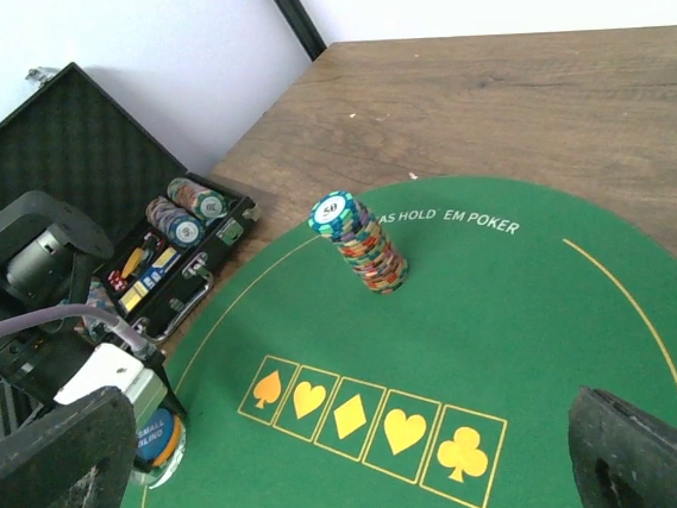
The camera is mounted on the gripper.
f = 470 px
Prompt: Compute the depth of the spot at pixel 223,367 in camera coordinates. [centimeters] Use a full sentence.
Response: The spot at pixel 223,367 sits 45.5 centimeters from the camera.

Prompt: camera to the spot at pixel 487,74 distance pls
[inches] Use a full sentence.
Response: The depth of the spot at pixel 487,74 is 20.8 inches.

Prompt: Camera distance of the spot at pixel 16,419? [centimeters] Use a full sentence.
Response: Seen from the camera, the spot at pixel 16,419 lies at a depth of 59.0 centimeters.

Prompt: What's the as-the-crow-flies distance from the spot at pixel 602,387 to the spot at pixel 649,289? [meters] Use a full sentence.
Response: In the real scene, the spot at pixel 602,387 and the spot at pixel 649,289 are separated by 0.073 meters, point to point.

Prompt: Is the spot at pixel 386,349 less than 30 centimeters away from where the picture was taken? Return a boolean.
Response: False

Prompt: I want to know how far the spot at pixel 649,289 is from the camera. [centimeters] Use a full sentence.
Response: The distance from the camera to the spot at pixel 649,289 is 29.5 centimeters.

